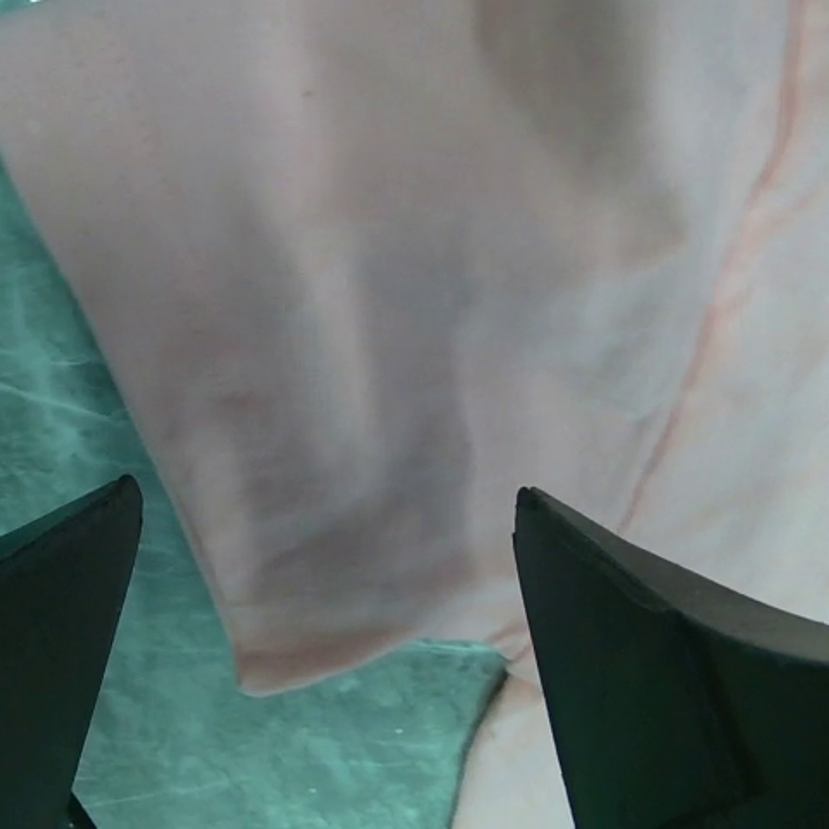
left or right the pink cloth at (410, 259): right
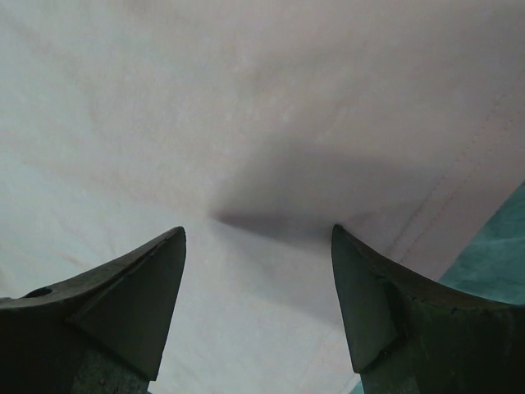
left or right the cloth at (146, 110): left
